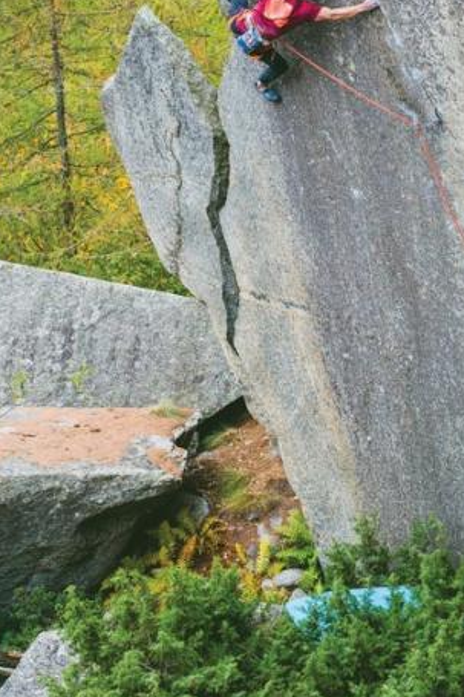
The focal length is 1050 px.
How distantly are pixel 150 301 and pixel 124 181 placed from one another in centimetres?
553

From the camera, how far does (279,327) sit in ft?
36.1

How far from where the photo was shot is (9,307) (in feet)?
46.1

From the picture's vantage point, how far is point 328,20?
865cm

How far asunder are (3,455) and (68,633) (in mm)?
3848

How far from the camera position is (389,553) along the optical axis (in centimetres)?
954

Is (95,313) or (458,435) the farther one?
(95,313)

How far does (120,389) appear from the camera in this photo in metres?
13.7

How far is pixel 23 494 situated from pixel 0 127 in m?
9.78

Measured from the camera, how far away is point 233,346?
11.9 m

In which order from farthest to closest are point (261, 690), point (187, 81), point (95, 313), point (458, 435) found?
point (95, 313) > point (187, 81) > point (458, 435) > point (261, 690)

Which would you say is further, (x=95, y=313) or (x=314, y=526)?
(x=95, y=313)

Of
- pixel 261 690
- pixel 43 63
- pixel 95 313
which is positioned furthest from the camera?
pixel 43 63

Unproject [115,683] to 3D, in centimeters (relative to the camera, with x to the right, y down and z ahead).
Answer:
(-80, 230, 763)

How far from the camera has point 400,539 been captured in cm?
1025

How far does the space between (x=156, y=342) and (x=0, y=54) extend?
23.9 feet

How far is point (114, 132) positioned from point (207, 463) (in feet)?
13.9

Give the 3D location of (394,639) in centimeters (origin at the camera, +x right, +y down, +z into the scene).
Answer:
(120, 213, 798)

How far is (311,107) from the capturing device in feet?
30.8

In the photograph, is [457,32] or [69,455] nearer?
[457,32]

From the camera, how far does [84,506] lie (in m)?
11.5

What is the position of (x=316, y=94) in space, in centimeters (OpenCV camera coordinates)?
(76, -229, 928)

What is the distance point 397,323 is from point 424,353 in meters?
0.36
